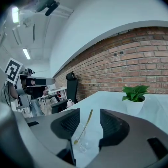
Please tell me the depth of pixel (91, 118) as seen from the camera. 9.8 in
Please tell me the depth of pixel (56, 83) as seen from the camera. 112.1 in
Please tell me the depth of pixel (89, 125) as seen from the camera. 8.2 in
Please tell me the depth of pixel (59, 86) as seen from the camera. 100.5 in
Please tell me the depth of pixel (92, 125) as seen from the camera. 8.1 in
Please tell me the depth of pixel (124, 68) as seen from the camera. 15.8 in
